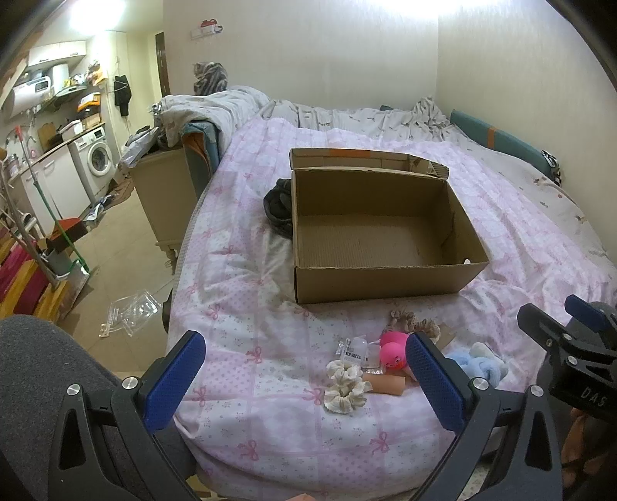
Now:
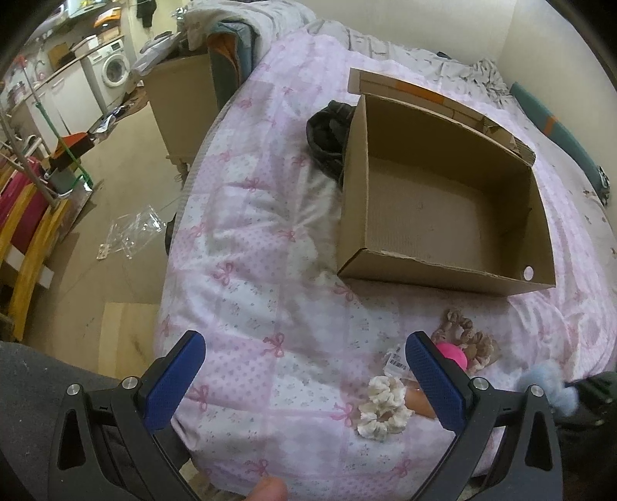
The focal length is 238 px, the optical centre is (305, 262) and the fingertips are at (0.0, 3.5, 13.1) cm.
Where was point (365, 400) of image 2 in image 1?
[331, 386]
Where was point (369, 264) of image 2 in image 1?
[313, 284]
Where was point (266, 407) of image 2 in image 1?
[250, 396]
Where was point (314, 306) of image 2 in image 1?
[280, 323]
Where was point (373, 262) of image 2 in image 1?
[314, 281]
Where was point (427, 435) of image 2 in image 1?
[396, 408]
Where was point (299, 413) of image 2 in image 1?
[275, 396]
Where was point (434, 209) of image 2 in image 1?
[371, 242]
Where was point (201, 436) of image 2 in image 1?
[200, 423]
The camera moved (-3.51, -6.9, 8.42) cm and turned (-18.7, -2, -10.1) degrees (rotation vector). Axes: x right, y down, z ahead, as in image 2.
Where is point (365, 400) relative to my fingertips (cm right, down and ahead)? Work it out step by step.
Match in image 1: (331, 386)
Lens distortion: too large to triangulate
Depth by eye ≈ 18.7 cm
Right of the camera ≈ 5.5 cm
Down from the camera ≈ 12.7 cm
Offset = (right, down, depth) - fingertips = (5.5, 12.7, 18.7) - (0.0, 3.5, 13.1) = (5.5, 9.2, 5.6) cm
If I closed now, would that point be between the fingertips? no
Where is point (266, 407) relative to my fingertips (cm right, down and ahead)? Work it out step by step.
Match in image 1: (250, 396)
Lens distortion: large, but it has little effect on this depth
Corrected for the turn = (250, 396) rotated by (18.7, 2, 10.1) degrees = (250, 297)
Shift in y = 297 - 407 = -110 px
Pixels from centre = 297 - 262 = 35 px
Depth = (focal length · move down - pixels from centre · move ahead) / shift = (238 · (-6.9) - 35 · 8.42) / (-110) = (-1642.2 - 294.7) / (-110) = -1936.9 / (-110) = 17.6 cm
Right of the camera ≈ -3.4 cm
Down from the camera ≈ 12.5 cm
Offset = (right, down, depth) - fingertips = (-3.4, 12.5, 17.6) - (0.0, 3.5, 13.1) = (-3.4, 9.0, 4.5) cm
If I closed now, would that point be between the fingertips? no
